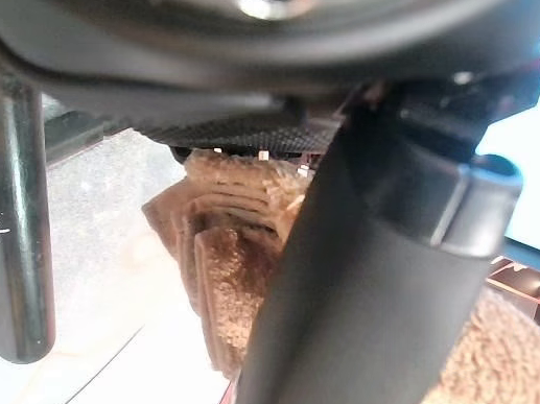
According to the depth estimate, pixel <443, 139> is 5.3 cm from the camera.
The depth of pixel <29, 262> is 25.7 cm.
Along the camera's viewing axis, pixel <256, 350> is 6.5 cm out.
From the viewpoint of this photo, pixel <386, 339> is 5.5 cm away.
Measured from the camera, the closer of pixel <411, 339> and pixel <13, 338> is pixel <411, 339>.
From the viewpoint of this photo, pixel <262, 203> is 8.8 cm away.
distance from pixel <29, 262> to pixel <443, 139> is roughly 31.5 cm
